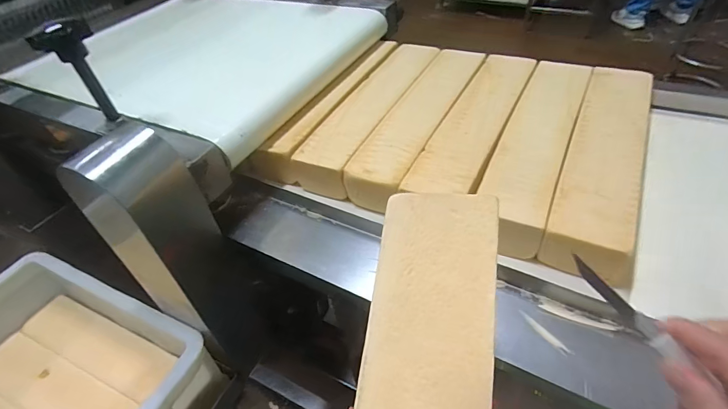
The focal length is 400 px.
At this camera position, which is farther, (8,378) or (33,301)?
(33,301)

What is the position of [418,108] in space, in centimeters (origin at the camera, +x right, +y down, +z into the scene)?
(7.8, -13.6, 57.2)

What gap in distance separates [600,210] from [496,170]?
11.2cm

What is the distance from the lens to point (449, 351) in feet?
0.796

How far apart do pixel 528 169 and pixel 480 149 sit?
0.061 meters

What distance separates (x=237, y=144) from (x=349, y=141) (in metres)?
0.143

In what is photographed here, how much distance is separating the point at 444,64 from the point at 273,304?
47.6 cm

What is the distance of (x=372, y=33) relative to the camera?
71.8 centimetres

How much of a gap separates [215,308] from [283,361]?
0.140 m

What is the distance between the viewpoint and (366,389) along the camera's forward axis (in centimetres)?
24.4

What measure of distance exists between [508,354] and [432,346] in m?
0.149

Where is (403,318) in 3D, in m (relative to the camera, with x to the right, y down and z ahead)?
(0.025, 0.073, 0.257)

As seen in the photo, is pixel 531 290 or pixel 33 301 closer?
pixel 531 290

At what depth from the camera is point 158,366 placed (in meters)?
0.628

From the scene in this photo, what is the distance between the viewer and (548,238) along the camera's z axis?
398 mm

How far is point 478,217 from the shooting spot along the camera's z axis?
0.272 meters

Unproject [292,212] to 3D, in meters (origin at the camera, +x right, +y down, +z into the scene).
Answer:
(-0.091, 0.011, 0.516)

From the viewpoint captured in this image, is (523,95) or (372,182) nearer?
(372,182)

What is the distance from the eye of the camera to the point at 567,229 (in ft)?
1.288

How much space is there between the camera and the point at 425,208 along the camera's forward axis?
0.285 meters

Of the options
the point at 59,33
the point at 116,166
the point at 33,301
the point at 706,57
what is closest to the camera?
the point at 116,166

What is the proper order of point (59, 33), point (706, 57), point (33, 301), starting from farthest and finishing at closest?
point (706, 57), point (33, 301), point (59, 33)

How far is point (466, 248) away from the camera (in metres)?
0.265
